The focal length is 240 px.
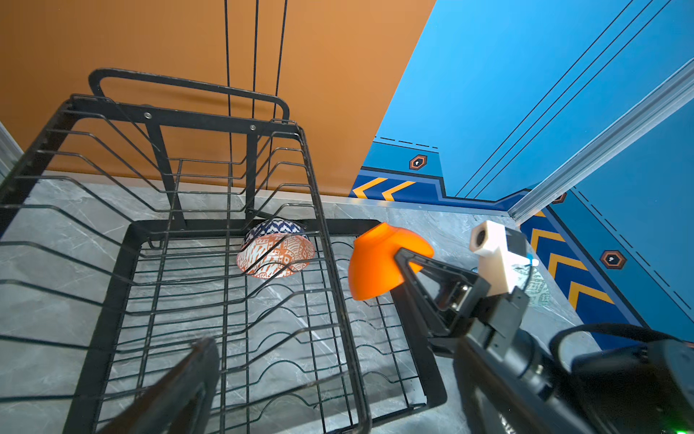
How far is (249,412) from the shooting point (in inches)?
12.12

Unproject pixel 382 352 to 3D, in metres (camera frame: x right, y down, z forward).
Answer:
(0.073, 0.217, 0.403)

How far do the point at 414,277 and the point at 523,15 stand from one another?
42.8cm

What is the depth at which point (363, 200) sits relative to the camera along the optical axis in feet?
2.058

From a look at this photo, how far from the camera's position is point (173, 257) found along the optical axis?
1.294 ft

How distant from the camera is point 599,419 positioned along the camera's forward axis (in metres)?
0.168

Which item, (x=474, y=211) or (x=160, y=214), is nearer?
(x=160, y=214)

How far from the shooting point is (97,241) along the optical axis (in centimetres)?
37.6

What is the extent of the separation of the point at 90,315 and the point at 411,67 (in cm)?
58.3

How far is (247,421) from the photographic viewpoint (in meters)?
0.302

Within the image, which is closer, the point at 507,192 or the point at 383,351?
the point at 383,351

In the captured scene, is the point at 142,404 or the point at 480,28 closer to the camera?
the point at 142,404

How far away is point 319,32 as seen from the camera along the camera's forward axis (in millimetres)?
348

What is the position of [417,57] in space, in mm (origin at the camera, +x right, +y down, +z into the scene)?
(129, -238, 398)

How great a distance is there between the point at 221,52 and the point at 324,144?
0.723 feet

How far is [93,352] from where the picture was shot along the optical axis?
0.872 ft

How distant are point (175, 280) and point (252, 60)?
0.332 meters

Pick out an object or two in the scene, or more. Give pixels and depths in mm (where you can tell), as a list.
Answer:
- black dish rack (112, 232)
- orange-white diamond bowl (275, 250): 352 mm
